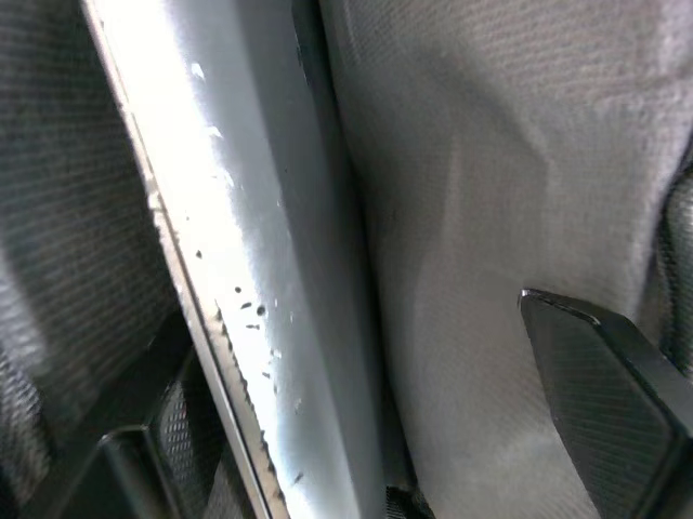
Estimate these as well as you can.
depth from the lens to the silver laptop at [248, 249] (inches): 2.7
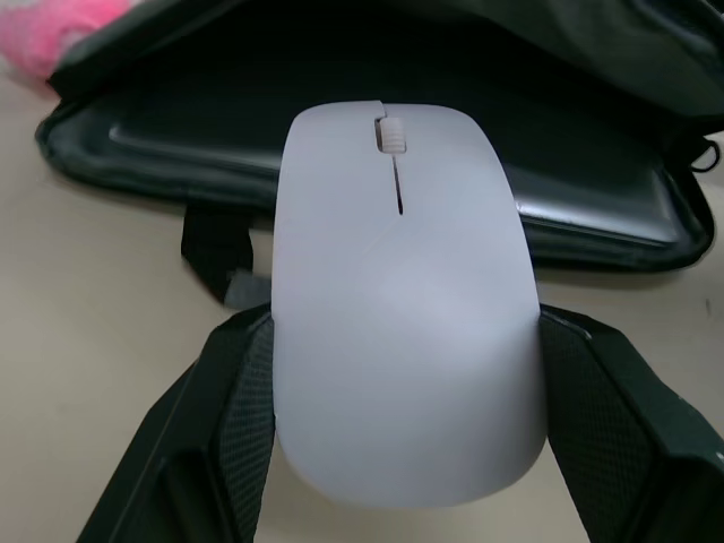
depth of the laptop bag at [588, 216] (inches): 8.6
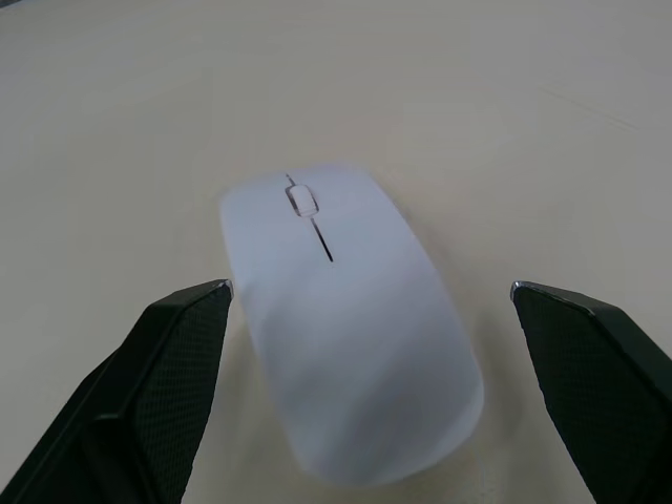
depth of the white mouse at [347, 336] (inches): 3.7
